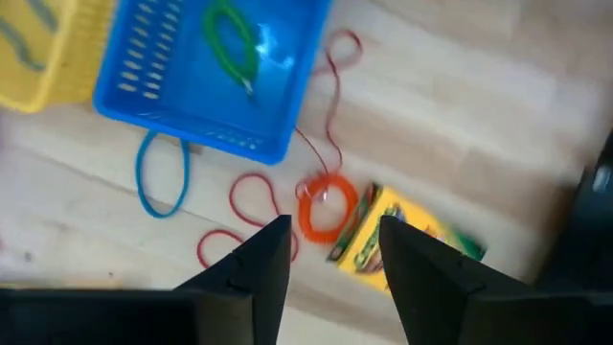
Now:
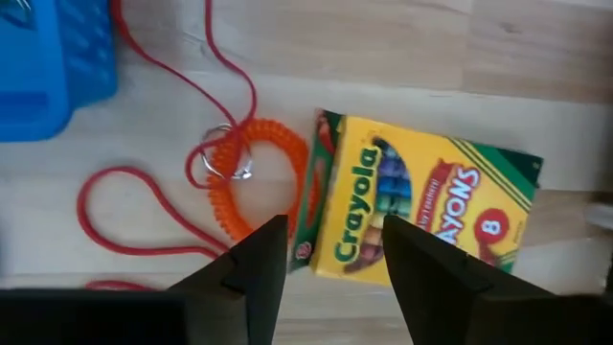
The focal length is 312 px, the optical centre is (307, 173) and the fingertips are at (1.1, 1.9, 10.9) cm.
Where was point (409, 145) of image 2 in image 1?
[413, 213]
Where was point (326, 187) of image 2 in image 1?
[360, 222]
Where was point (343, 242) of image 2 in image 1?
[360, 255]
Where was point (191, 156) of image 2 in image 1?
[299, 183]
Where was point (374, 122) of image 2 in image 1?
[397, 194]
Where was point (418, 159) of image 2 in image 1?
[416, 221]
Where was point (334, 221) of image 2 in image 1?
[359, 241]
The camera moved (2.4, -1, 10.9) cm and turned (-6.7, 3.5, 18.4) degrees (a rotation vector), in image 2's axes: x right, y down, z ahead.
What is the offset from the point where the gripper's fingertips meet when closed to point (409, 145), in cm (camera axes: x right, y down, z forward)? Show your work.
Same point in image 1: (413, 213)
Lens distortion: small
With the camera's turn undone = (413, 213) rotated by (6.7, -3.5, -18.4) degrees = (394, 145)
Disparity in x = 394 − 409 = -15 px
Pixels from centre = 394 − 307 = 87 px
Depth = (focal length × move right − pixels from centre × move ahead) ÷ disparity = (312 × 2.4 − 87 × 10.9) ÷ (-15) = (748.8 − 948.3) ÷ (-15) = -199.5 ÷ (-15) = 13.3 cm
Right of the camera = (x − centre x) × depth ÷ focal length = (409 − 307) × 13.3 ÷ 312 = 4.3 cm
Down from the camera = (y − centre y) × depth ÷ focal length = (145 − 173) × 13.3 ÷ 312 = -1.2 cm
Offset = (right, down, depth) − fingertips = (4.3, -1.2, 13.3) − (1.1, 1.9, 10.9) = (3.2, -3.1, 2.4) cm
Between the fingers? no
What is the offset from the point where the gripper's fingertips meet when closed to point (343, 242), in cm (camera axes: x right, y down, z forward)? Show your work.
Same point in image 1: (360, 255)
Lens distortion: small
With the camera's turn undone = (360, 255) rotated by (6.7, -3.5, -18.4) degrees = (357, 200)
Disparity in y = 200 − 242 = -42 px
Pixels from centre = 200 − 173 = 27 px
Depth = (focal length × move down − pixels from centre × move ahead) ÷ disparity = (312 × (-1) − 27 × 10.9) ÷ (-42) = (-312 − 294.3) ÷ (-42) = -606.3 ÷ (-42) = 14.4 cm
Right of the camera = (x − centre x) × depth ÷ focal length = (343 − 307) × 14.4 ÷ 312 = 1.7 cm
Down from the camera = (y − centre y) × depth ÷ focal length = (242 − 173) × 14.4 ÷ 312 = 3.2 cm
Offset = (right, down, depth) − fingertips = (1.7, 3.2, 14.4) − (1.1, 1.9, 10.9) = (0.6, 1.3, 3.5) cm
Between the fingers? no
